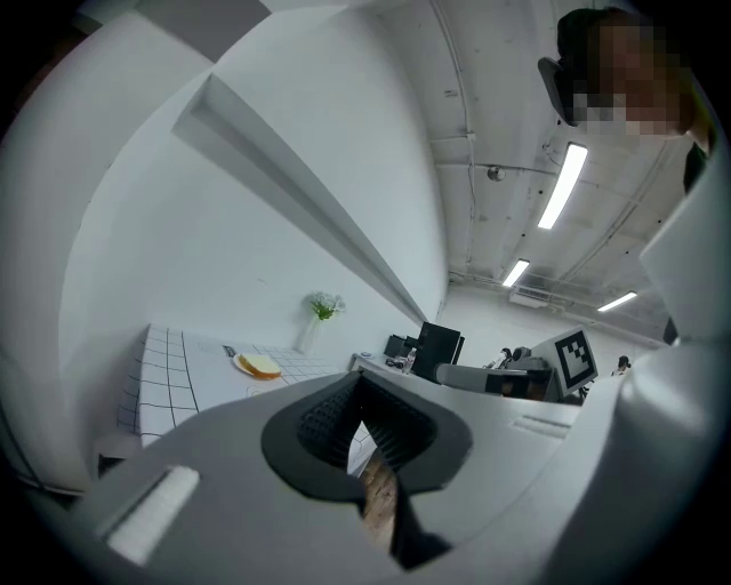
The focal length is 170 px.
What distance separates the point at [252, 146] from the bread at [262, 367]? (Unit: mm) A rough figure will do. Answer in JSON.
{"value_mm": 781}
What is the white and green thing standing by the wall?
A vase of flowers.
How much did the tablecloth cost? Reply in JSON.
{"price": null, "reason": "can't tell from the photo"}
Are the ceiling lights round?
No, they're long and rectangular.
